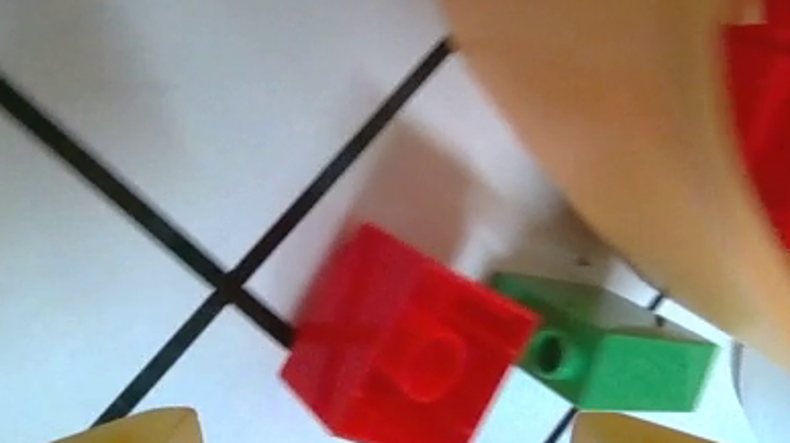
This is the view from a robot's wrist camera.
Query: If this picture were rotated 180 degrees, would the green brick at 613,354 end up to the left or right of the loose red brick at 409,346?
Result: Left.
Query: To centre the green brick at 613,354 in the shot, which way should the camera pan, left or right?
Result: Right.
